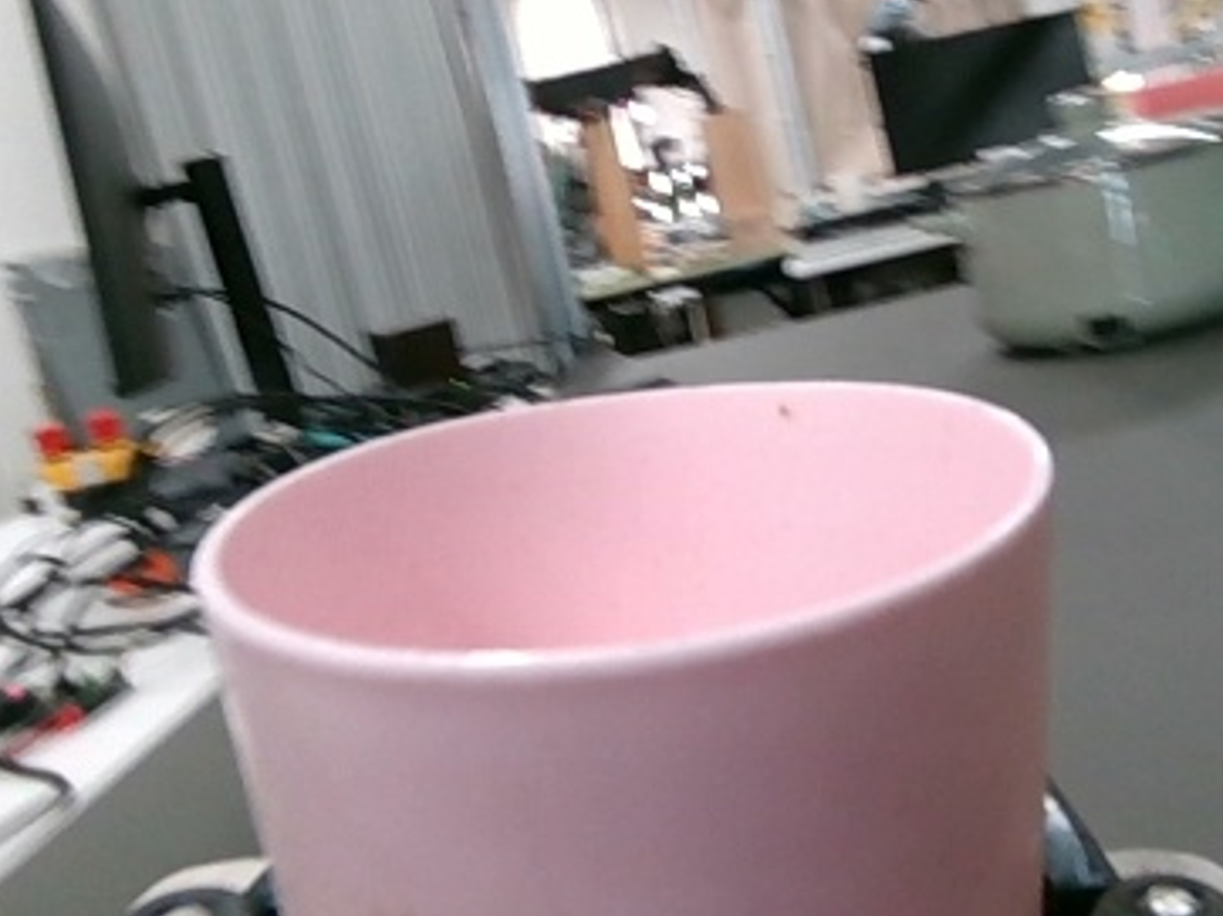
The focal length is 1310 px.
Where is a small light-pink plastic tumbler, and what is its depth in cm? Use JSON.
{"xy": [650, 748], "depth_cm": 8.2}
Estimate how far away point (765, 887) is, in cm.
8.6
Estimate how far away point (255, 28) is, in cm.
273.3
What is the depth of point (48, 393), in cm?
232.8
